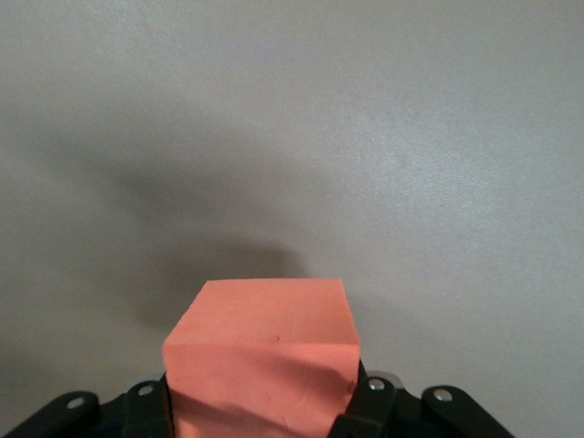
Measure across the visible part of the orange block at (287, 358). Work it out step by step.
Actual size ≈ 6.1 cm
Endpoints: (163, 358), (359, 358)
Apparent size = 359 − 163 = 196 px
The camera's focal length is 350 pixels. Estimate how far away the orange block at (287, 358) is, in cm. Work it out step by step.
Depth = focal length × actual size ÷ apparent size = 350 × 6.1 ÷ 196 = 10.9 cm
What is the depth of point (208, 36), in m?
0.197
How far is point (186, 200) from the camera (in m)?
0.214
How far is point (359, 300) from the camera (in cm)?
22.0
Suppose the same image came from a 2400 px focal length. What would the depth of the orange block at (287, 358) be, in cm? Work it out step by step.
Depth = focal length × actual size ÷ apparent size = 2400 × 6.1 ÷ 196 = 74.7 cm
